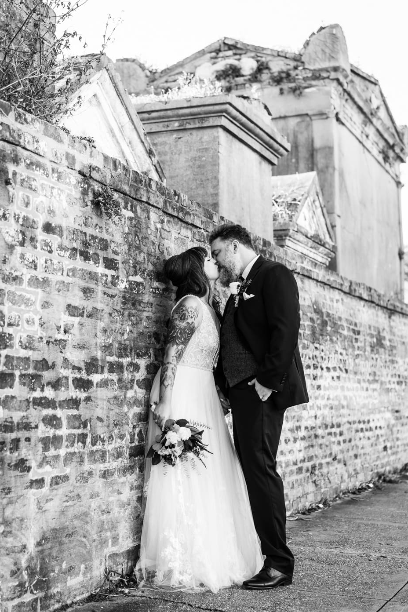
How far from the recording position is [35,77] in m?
4.14

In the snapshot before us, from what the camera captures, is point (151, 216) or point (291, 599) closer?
point (291, 599)

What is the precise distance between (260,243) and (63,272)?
3.20m

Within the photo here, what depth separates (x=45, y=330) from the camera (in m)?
3.83

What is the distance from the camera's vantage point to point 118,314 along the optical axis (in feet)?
14.7

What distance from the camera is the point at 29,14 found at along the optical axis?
4.53 metres

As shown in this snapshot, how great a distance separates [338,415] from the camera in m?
8.69

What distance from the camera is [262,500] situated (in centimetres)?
440

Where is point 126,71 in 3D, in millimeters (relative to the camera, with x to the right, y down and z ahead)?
(-1640, -4947, 15975)

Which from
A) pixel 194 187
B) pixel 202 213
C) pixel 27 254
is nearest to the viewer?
pixel 27 254

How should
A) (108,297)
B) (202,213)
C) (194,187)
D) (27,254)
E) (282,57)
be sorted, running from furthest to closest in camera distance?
1. (282,57)
2. (194,187)
3. (202,213)
4. (108,297)
5. (27,254)

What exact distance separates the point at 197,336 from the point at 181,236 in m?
1.02

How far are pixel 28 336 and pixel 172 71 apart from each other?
13673 millimetres

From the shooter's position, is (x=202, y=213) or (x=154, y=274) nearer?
(x=154, y=274)

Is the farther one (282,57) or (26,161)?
(282,57)

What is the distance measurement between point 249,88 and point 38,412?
13928 millimetres

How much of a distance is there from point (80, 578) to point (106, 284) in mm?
1625

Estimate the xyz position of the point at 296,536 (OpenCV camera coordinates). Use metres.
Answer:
(0.75, 1.87, 6.08)

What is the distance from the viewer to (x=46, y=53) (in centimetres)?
446

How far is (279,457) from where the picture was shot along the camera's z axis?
6961mm

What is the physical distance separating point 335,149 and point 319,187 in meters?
1.36

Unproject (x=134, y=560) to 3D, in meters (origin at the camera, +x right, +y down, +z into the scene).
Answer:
(-0.42, 1.52, 4.49)

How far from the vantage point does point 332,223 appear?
15855 millimetres
